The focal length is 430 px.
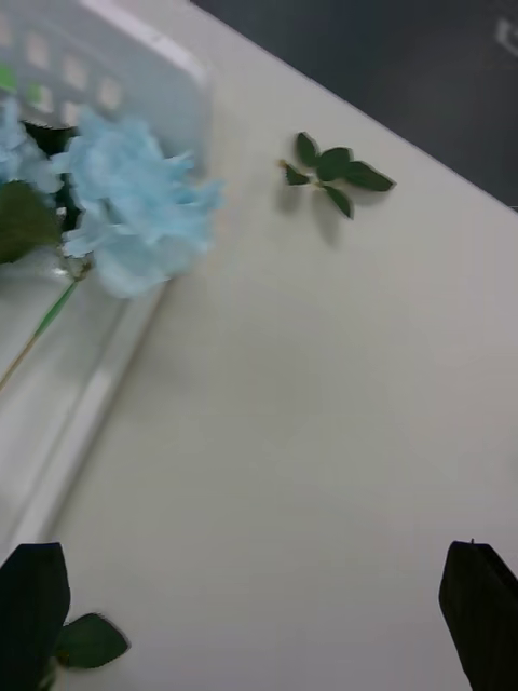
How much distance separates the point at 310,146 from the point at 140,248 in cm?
27.6

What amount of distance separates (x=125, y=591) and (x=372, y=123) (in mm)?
521

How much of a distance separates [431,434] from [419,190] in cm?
27.7

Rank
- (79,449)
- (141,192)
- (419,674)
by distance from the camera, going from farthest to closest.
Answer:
1. (419,674)
2. (79,449)
3. (141,192)

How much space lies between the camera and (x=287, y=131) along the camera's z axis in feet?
1.43

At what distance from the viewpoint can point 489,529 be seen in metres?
0.43

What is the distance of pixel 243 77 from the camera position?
1.409ft

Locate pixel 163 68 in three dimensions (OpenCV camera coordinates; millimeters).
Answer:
(-59, -176, 265)

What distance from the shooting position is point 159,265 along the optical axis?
0.25 m

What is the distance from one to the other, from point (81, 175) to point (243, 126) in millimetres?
232

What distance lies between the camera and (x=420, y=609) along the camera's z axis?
1.252 ft

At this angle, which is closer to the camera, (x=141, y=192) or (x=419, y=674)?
(x=141, y=192)

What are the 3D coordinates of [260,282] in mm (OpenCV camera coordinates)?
(4, -58, 389)

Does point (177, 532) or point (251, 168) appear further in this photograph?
point (251, 168)

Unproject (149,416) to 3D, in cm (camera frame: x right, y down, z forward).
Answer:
(-8.4, 5.5, 33.0)

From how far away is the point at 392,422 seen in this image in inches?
16.16

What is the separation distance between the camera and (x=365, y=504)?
1.256ft

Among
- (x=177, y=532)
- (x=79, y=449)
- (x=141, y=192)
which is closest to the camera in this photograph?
(x=141, y=192)

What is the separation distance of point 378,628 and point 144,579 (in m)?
0.21

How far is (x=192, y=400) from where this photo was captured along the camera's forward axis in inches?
13.57

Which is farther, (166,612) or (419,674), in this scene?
(419,674)

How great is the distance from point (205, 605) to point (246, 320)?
229mm

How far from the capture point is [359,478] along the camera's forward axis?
0.39 metres
